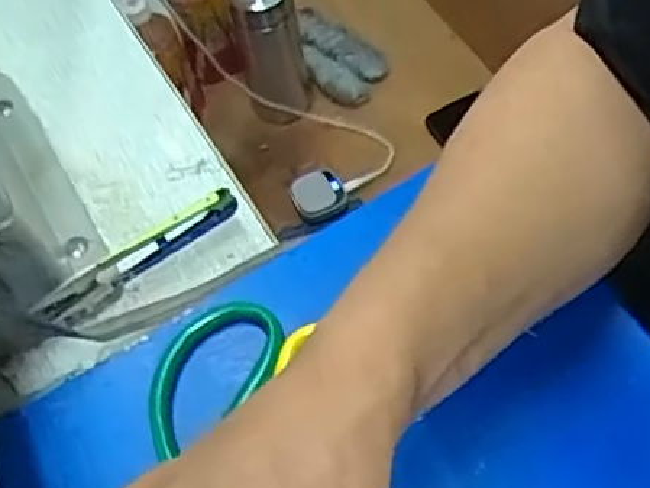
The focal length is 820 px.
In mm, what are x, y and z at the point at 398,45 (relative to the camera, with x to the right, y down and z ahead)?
(93, -249, 1026)

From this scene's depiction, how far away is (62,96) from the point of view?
1.745ft

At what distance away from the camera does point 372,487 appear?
227mm

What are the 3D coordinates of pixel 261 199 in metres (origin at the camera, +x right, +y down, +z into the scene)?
(-0.076, -0.054, 0.998)

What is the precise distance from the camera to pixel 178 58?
942 mm

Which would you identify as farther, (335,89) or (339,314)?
(335,89)

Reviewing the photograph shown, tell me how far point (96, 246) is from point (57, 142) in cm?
8.3

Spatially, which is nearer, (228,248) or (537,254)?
(537,254)

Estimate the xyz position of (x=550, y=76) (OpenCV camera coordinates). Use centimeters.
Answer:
(9.4, -7.0, 33.8)

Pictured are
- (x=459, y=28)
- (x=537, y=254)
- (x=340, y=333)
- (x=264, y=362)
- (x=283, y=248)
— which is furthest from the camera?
(x=459, y=28)

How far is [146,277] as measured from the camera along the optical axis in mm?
459

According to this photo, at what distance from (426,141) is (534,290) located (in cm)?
71.9

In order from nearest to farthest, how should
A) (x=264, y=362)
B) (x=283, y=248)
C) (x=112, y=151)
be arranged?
(x=264, y=362) → (x=283, y=248) → (x=112, y=151)

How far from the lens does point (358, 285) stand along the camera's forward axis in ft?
0.891

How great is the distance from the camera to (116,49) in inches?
21.59

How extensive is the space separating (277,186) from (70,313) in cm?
58.6

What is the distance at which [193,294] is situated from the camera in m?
0.448

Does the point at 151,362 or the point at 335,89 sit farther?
the point at 335,89

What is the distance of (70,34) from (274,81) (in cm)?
38.4

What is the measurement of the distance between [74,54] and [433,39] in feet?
1.919

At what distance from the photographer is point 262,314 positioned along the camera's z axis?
1.365 feet

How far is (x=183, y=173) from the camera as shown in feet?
1.629

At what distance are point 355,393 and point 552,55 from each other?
0.193 m
